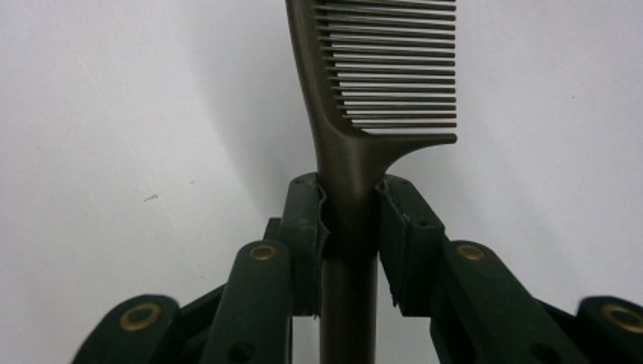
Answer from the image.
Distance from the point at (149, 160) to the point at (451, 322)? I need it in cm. 13.9
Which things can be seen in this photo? A dark comb and a black robotic gripper are seen against a plain pale surface.
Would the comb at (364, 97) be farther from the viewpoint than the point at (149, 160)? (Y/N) N
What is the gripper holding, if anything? A dark comb, by its handle
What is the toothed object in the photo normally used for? Grooming or detangling hair
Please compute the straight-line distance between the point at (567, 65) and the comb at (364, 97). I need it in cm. 16.1
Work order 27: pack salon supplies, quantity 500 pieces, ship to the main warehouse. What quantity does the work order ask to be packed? 500 pieces
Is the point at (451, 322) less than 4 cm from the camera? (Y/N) N
